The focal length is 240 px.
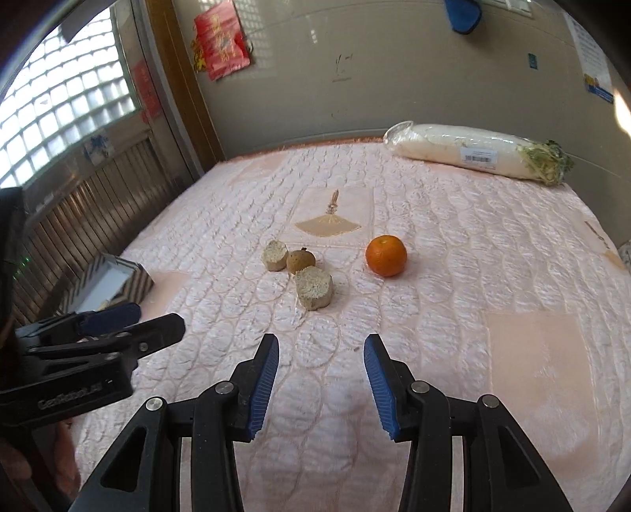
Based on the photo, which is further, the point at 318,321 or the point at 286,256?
the point at 286,256

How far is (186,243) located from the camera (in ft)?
1.04

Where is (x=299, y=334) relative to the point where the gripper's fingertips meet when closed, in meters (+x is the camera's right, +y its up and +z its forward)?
(-0.013, -0.005, 0.046)

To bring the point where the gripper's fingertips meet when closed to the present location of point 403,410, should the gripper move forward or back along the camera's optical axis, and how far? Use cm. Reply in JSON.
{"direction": "back", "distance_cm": 6.2}

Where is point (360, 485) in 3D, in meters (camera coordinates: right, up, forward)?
(0.024, -0.113, 0.096)

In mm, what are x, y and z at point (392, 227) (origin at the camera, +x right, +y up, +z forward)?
(79, 54, 241)

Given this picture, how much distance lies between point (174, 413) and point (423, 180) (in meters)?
0.36

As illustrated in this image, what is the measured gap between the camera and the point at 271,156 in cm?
51.8

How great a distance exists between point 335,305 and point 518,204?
277 millimetres

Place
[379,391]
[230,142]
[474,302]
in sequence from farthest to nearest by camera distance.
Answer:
[230,142] → [474,302] → [379,391]

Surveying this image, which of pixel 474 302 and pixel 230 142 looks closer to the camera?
pixel 474 302

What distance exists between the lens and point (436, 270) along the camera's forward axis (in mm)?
189

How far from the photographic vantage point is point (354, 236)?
0.24m

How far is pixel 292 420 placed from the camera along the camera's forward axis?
13.2 cm

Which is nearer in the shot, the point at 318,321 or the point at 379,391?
the point at 379,391

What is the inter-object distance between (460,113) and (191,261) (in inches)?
27.87

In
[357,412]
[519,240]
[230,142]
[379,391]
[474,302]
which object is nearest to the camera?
[379,391]

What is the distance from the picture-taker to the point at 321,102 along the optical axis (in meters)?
0.55

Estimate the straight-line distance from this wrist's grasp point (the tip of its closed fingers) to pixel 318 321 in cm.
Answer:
5.2

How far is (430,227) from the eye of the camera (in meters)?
0.23

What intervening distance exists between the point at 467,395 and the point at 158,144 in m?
0.85

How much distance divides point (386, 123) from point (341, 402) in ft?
2.23

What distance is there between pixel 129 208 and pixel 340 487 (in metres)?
0.72

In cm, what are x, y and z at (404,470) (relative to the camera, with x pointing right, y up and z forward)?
(4.8, -10.5, 9.6)

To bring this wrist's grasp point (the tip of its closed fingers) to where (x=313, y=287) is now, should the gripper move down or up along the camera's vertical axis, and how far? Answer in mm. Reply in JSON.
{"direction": "up", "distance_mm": 30}

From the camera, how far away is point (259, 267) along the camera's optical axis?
24.1 centimetres

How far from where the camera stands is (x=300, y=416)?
13.3 centimetres
